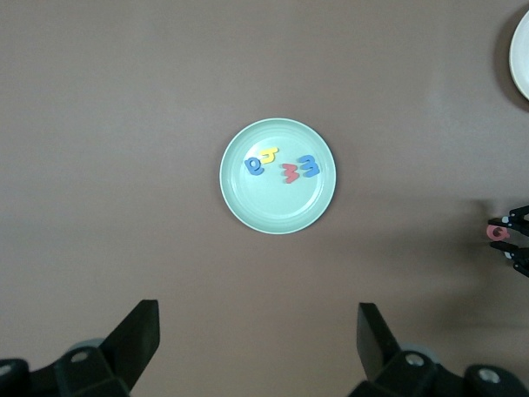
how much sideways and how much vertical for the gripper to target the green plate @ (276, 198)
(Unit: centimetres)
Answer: 0.2 cm right; 1.1 cm up
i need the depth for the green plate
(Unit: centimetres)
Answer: 59.9 cm
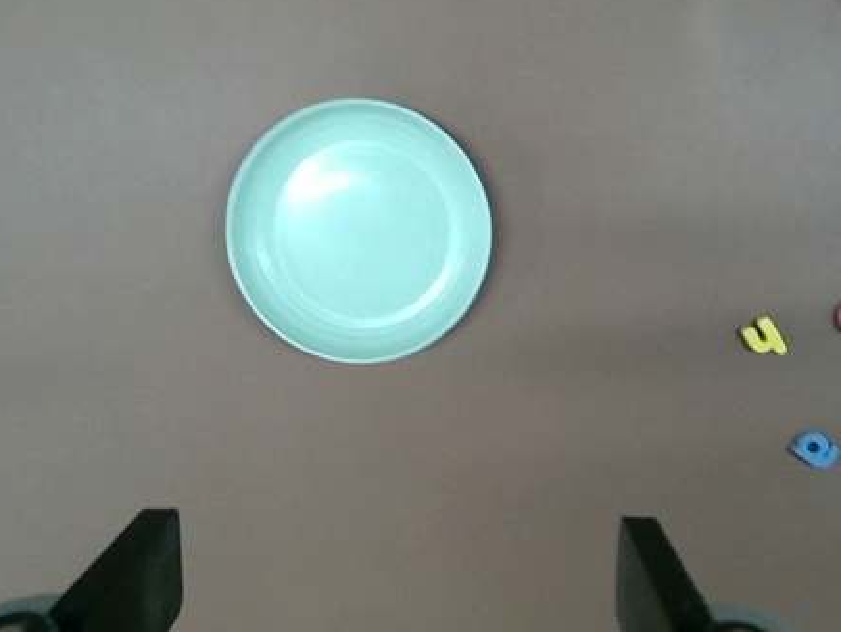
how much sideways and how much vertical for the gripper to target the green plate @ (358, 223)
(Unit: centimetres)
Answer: 6.0 cm left; 6.2 cm up
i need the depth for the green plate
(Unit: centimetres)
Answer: 57.8 cm
